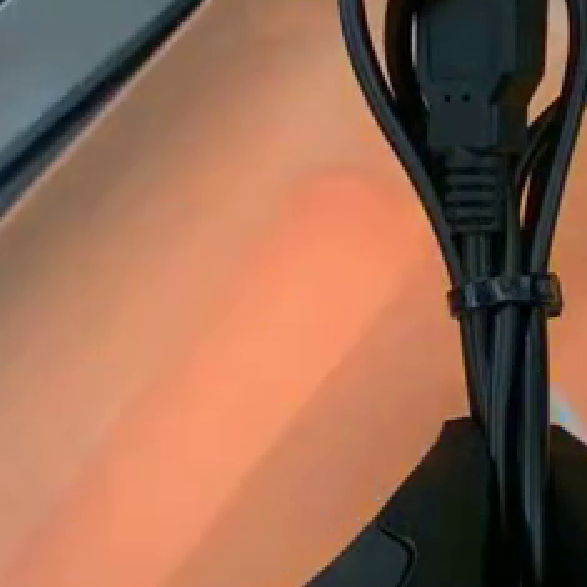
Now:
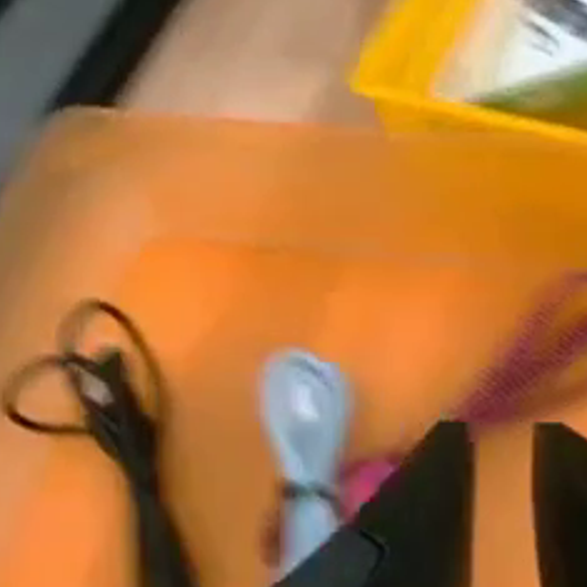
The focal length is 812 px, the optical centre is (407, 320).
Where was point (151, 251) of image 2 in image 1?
[326, 178]
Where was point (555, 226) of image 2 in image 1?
out of view
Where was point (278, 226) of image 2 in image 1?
hidden
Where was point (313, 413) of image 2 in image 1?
hidden
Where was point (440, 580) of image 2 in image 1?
on the gripper
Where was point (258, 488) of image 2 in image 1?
hidden
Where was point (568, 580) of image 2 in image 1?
on the gripper
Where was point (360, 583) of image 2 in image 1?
on the gripper
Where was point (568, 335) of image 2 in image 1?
out of view
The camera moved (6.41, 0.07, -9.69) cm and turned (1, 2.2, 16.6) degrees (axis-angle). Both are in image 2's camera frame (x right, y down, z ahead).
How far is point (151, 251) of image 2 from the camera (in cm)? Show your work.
In image 1: (326, 178)
Lens distortion: small
With the camera's turn undone = (326, 178) rotated by (-1, -2.2, -16.6) degrees = (260, 225)
Parallax in x = 260 - 151 = 109 px
Pixels from centre = 260 - 407 = -147 px
Depth = (focal length * move right - pixels from centre * move ahead) / parallax = (812 * 6.41 - (-147) * (-9.69)) / 109 = (5204.92 - 1424.43) / 109 = 3780.49 / 109 = 34.7 cm
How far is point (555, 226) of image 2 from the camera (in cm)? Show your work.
In image 1: out of view, so can't triangulate
Depth by eye ≈ 29.7 cm
